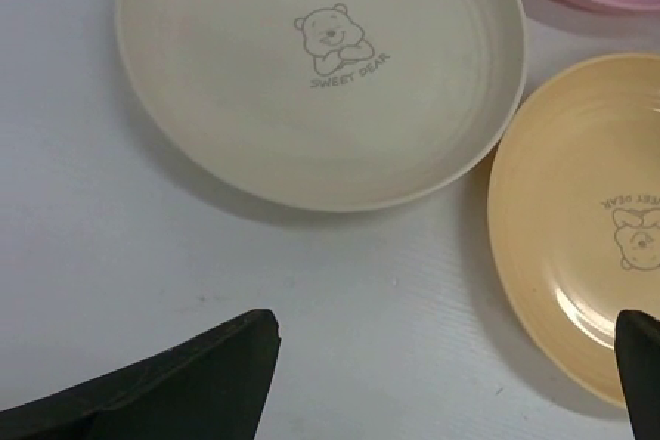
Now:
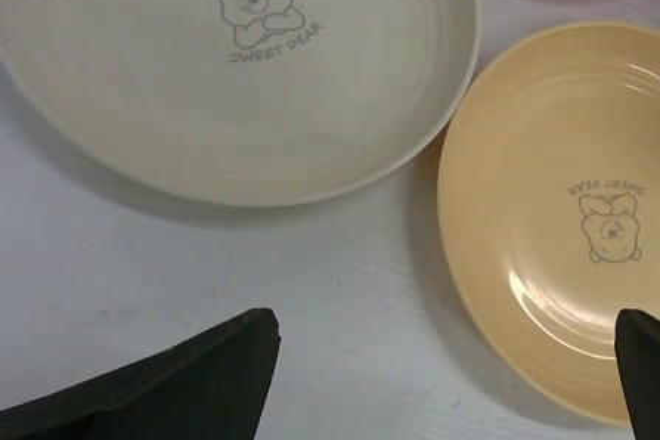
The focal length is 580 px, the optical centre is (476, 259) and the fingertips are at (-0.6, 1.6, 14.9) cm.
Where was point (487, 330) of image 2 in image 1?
[530, 326]
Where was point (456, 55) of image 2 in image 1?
[505, 83]
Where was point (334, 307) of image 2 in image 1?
[392, 302]
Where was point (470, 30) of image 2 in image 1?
[518, 61]
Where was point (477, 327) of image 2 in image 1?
[521, 323]
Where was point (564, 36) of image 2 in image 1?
[603, 65]
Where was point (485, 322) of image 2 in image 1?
[527, 319]
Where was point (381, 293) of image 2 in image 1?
[434, 290]
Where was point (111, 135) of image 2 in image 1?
[211, 147]
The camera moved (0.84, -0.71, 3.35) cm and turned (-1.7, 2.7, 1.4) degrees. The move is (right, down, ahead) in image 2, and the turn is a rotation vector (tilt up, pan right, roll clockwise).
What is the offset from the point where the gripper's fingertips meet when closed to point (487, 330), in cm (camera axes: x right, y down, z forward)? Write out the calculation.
Same point in image 1: (530, 326)
Lens distortion: small
With the camera's turn undone = (530, 326) rotated by (1.7, -2.7, -1.4) degrees = (504, 307)
Shift in y = 307 − 330 = -23 px
Pixels from centre = 307 − 259 = 48 px
Depth = (focal length × move down − pixels from centre × move ahead) / shift = (580 × (-0.71) − 48 × 3.35) / (-23) = (-411.8 − 160.8) / (-23) = -572.6 / (-23) = 24.9 cm
Right of the camera = (x − centre x) × depth / focal length = (487 − 476) × 24.9 / 580 = 0.5 cm
Down from the camera = (y − centre y) × depth / focal length = (330 − 259) × 24.9 / 580 = 3.0 cm
Offset = (right, down, depth) − fingertips = (0.5, 3.0, 24.9) − (-0.6, 1.6, 14.9) = (1.1, 1.4, 10.0) cm
Between the fingers? no
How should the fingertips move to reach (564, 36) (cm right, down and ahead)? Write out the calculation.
Same point in image 1: (603, 65)
Lens distortion: small
With the camera's turn undone = (603, 65) rotated by (1.7, -2.7, -1.4) degrees = (571, 45)
Shift in y = 45 − 36 = 9 px, too small to triangulate
Estimated depth ≈ 28.4 cm
Right of the camera = (x − centre x) × depth / focal length = (564 − 476) × 28.4 / 580 = 4.3 cm
Down from the camera = (y − centre y) × depth / focal length = (36 − 259) × 28.4 / 580 = -10.9 cm
Offset = (right, down, depth) − fingertips = (4.3, -10.9, 28.4) − (-0.6, 1.6, 14.9) = (4.9, -12.5, 13.5) cm
Between the fingers? no
